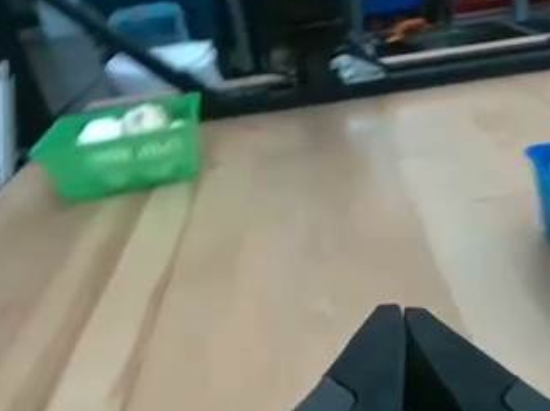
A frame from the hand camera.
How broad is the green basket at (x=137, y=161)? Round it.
That'd be about 0.14 metres.

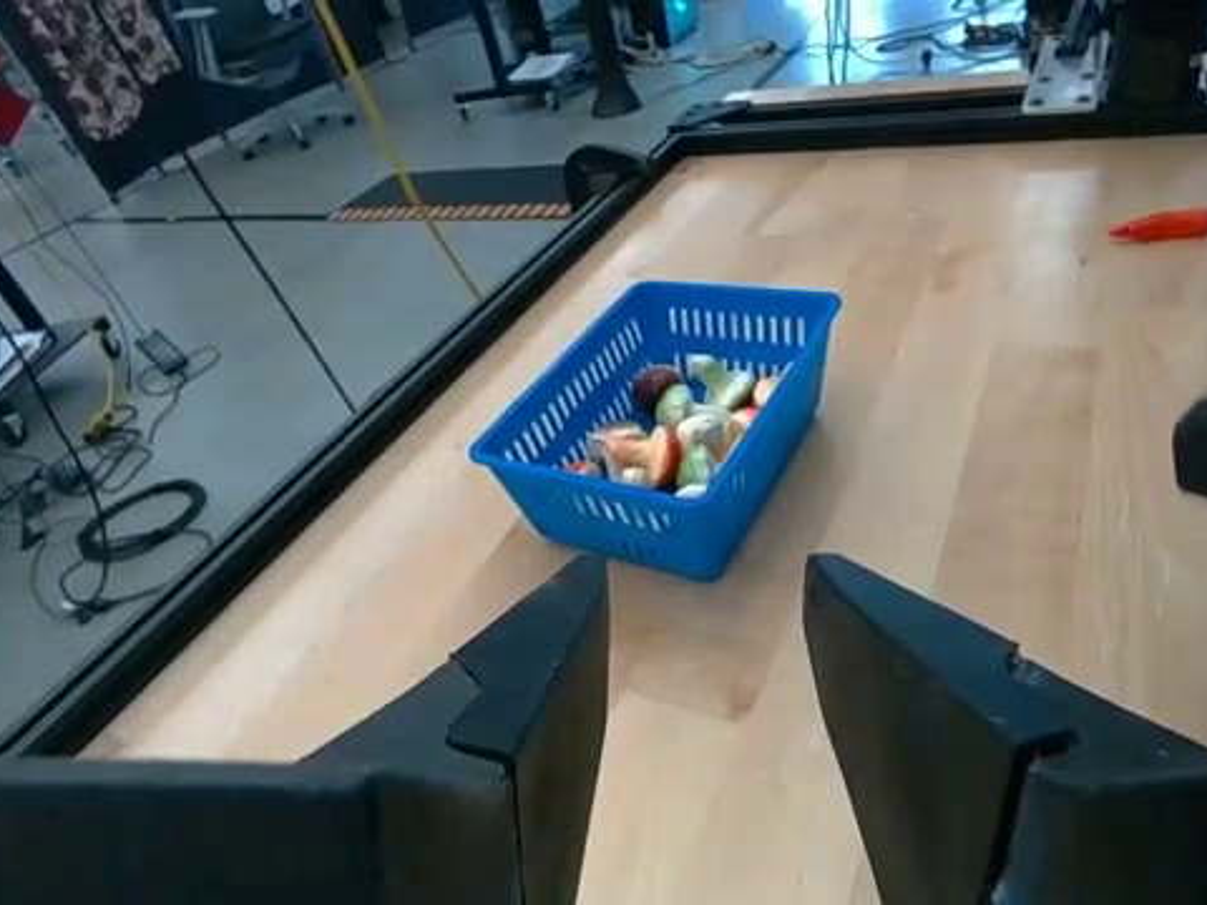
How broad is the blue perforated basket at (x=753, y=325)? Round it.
That'd be about 0.12 metres.

